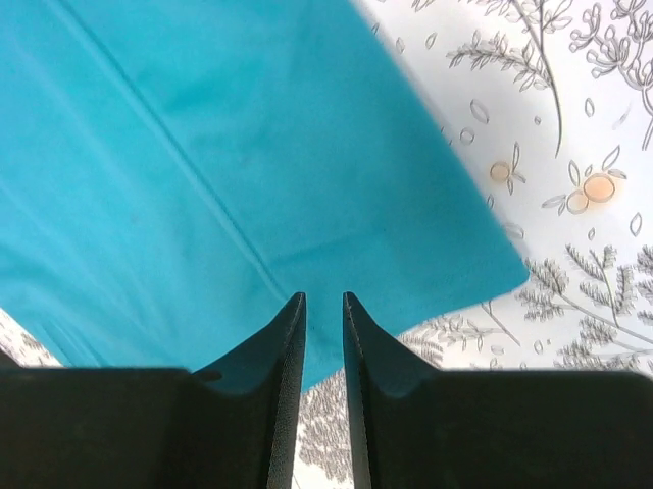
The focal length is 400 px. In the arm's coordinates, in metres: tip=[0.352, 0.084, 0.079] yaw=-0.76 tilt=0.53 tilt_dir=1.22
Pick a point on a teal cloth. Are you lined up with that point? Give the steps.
Teal cloth: at (211, 158)
Spot straight below the gripper: (354, 238)
Gap right in the image: about -0.076 m
Gap up in the image: about 0.038 m
Image right, in the arm's axes = (cos(yaw), sin(yaw)) = (cos(-0.76), sin(-0.76)) = (0.725, -0.689)
Image up, in the arm's axes = (-sin(yaw), cos(yaw)) = (0.689, 0.725)
Move = gap right * image right + gap up * image up = -0.076 * (0.725, -0.689) + 0.038 * (0.689, 0.725) = (-0.029, 0.080) m
New position = tip + move = (0.352, 0.084) + (-0.029, 0.080) = (0.323, 0.164) m
Length of the move = sqrt((-0.029)^2 + 0.080^2) = 0.085 m
Lined up (within 0.02 m)? 0.085 >= 0.02, so no
